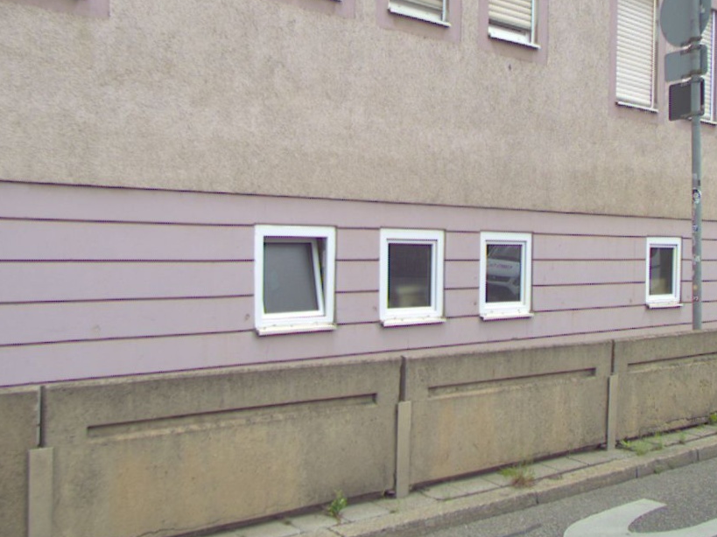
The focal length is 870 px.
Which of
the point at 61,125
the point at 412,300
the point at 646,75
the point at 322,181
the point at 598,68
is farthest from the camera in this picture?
the point at 646,75

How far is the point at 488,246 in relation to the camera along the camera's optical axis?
323 inches

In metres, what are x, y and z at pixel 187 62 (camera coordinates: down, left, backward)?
(-1.38, 1.19, -6.06)

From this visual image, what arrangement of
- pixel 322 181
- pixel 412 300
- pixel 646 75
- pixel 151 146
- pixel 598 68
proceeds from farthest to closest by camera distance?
pixel 646 75 → pixel 598 68 → pixel 412 300 → pixel 322 181 → pixel 151 146

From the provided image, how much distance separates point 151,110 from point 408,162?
241cm

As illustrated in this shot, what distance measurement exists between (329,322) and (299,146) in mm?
1364

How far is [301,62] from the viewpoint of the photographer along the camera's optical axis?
21.9 feet

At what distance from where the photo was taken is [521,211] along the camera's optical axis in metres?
8.46

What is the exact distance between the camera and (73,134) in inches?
219

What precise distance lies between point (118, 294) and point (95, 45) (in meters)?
1.57

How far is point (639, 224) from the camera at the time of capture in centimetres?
979

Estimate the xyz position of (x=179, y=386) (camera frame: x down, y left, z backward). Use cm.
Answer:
(79, 124, -606)

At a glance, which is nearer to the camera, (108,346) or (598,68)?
(108,346)

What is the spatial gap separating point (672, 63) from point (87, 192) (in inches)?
206

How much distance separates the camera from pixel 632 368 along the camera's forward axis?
6577 millimetres

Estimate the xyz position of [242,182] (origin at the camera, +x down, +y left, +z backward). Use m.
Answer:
(-0.61, 0.85, -6.41)

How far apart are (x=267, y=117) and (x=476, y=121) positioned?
2.30 m

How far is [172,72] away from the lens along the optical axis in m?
5.98

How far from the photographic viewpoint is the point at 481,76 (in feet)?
26.2

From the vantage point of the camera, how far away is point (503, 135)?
8.22 metres

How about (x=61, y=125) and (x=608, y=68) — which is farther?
(x=608, y=68)

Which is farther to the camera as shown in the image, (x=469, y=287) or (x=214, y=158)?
(x=469, y=287)

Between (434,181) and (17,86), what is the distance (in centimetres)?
365
